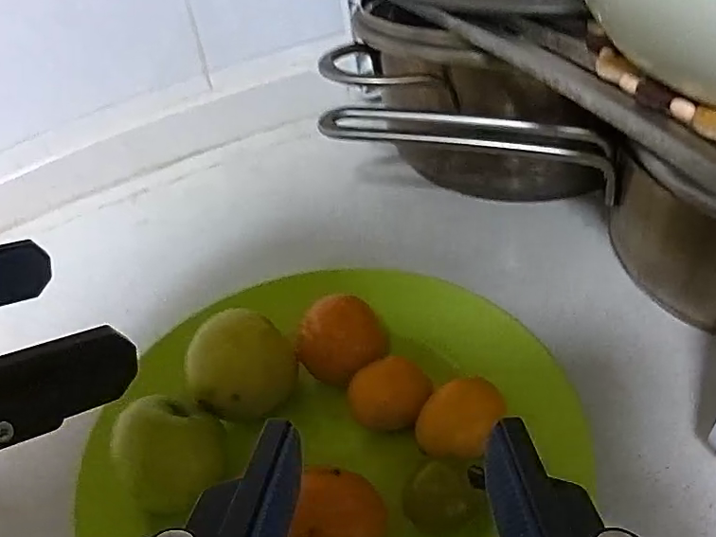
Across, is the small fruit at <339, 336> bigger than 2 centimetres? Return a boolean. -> True
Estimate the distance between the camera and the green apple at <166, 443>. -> 20.3 centimetres
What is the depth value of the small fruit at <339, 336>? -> 24.8 centimetres
